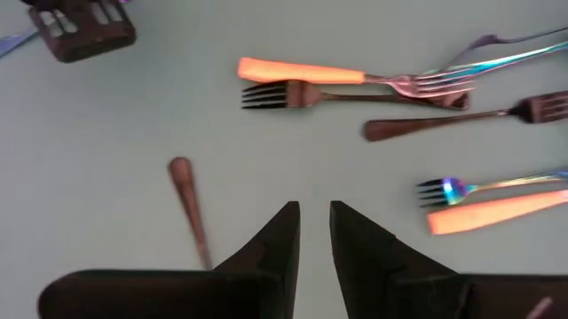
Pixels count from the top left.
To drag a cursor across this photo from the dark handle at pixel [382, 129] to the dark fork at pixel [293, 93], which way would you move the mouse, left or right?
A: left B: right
A: left
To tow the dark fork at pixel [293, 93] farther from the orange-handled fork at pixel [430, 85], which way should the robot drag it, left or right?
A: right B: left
B: left
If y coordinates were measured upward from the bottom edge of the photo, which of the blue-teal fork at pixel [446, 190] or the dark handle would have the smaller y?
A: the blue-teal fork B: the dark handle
A: the blue-teal fork
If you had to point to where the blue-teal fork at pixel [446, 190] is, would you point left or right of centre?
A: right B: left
A: right
